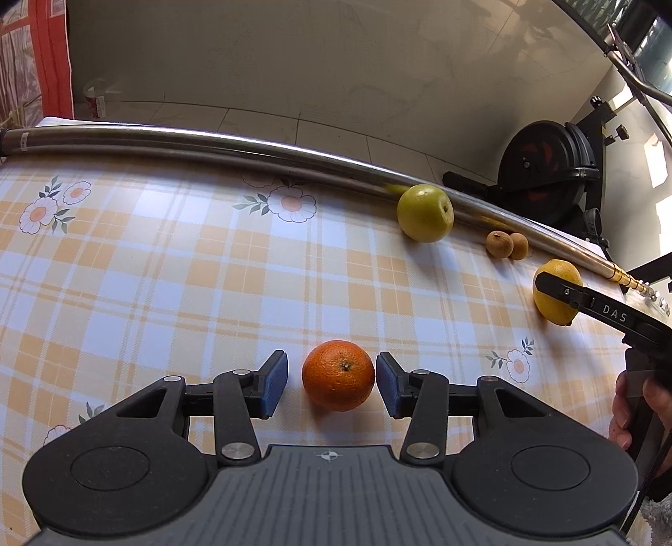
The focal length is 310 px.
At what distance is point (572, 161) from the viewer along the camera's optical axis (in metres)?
0.80

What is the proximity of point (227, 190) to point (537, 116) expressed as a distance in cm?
150.5

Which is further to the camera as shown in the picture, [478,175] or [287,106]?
[478,175]

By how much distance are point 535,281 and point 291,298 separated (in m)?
0.22

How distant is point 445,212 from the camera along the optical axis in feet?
0.76

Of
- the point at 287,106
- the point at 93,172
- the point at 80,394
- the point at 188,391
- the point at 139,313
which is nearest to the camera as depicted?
the point at 188,391

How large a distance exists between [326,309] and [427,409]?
0.12 metres

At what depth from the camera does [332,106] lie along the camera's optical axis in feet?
3.68

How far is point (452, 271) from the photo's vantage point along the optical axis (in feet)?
0.83

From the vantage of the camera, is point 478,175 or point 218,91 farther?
point 478,175

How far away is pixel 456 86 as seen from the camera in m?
1.01

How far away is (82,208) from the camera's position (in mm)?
176

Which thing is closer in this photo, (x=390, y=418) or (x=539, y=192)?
(x=390, y=418)

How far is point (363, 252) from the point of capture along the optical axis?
0.23 metres

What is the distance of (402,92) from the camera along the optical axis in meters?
1.06

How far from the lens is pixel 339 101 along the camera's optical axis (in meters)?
1.10

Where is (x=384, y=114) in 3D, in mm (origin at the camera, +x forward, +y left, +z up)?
(1152, -225, 705)

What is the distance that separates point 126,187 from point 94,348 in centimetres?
12.8

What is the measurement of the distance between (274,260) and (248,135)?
3.371 feet

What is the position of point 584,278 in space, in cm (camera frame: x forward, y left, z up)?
(34.1, -36.3, 0.8)

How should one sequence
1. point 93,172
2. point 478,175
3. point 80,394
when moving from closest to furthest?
point 80,394, point 93,172, point 478,175

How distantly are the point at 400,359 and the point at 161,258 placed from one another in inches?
6.58

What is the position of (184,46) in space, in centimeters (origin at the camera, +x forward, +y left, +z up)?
(82.7, 54.7, 89.1)
